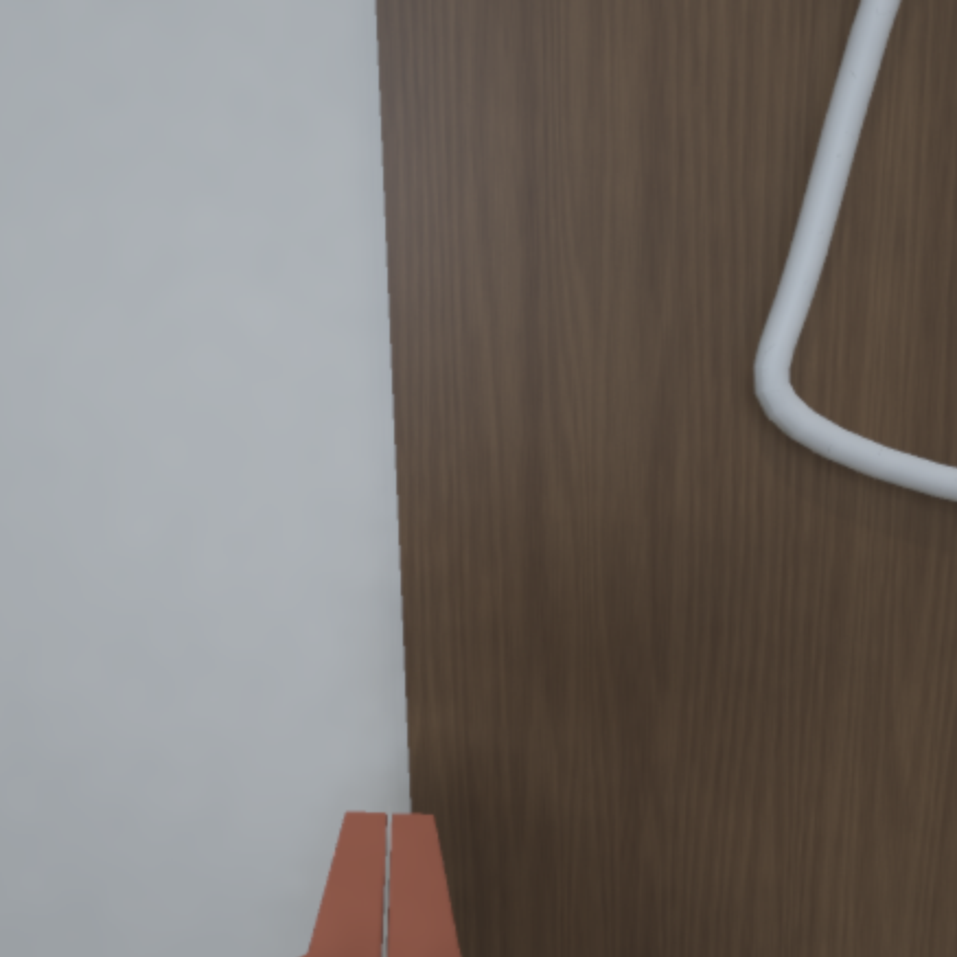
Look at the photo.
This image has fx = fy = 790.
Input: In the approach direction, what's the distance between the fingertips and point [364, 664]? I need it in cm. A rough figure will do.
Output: 6 cm
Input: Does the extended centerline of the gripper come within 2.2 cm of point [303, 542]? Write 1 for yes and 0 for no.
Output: 0
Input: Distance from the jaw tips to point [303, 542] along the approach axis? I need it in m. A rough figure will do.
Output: 0.06 m
